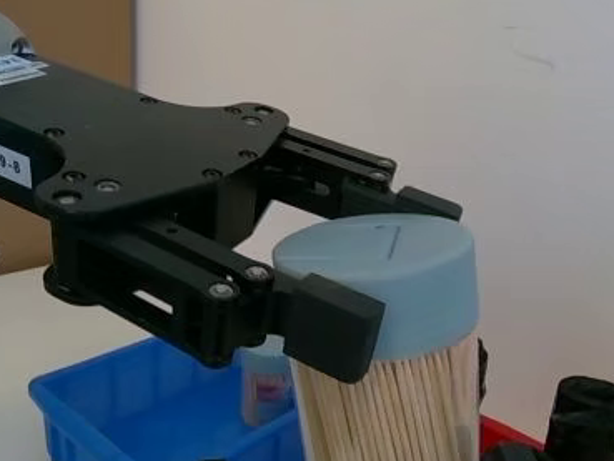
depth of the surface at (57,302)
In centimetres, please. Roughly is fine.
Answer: 79
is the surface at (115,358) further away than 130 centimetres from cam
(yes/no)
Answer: no
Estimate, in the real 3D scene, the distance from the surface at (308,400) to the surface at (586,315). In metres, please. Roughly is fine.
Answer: 0.46
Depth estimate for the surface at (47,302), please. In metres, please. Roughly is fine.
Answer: 0.79
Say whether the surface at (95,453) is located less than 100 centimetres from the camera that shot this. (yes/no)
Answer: yes
